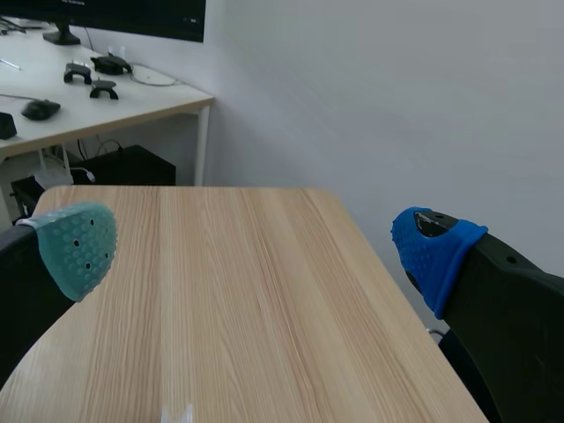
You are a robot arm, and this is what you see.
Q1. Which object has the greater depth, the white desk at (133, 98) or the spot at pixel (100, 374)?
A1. Looks like the white desk at (133, 98).

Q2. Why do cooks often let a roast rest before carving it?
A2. Resting helps the meat keep more of its juices when it is cut.

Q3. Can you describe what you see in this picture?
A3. I see a bare wood-grain tabletop between two dark fingers with teal and blue textured covers, with a white desk holding a monitor and some small dark items in the background against a pale wall.

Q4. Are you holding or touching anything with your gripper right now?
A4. No, my gripper fingers are apart with nothing between them.

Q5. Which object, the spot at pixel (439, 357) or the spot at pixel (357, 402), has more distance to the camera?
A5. The spot at pixel (439, 357) is the more distant one.

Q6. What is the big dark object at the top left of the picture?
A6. It is a computer monitor on a stand.

